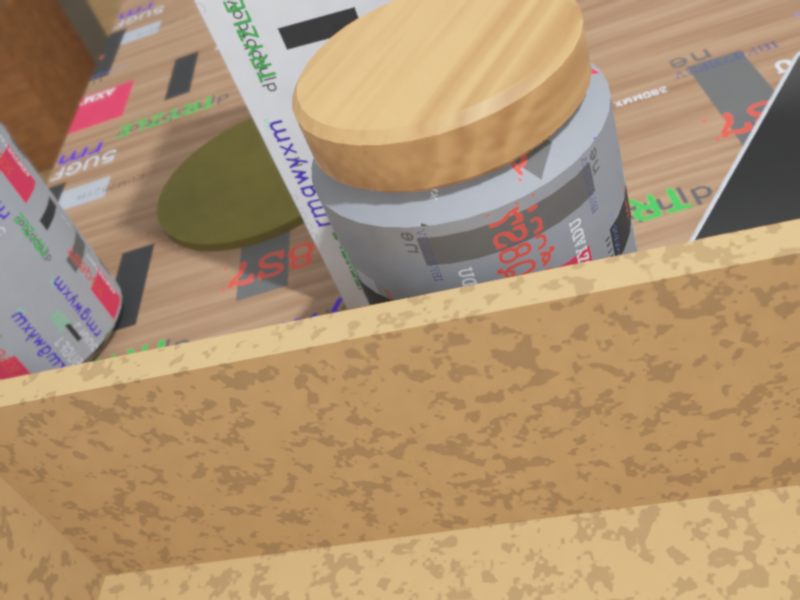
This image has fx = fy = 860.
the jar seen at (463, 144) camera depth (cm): 16
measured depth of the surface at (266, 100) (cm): 24
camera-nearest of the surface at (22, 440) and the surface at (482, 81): surface at (482, 81)
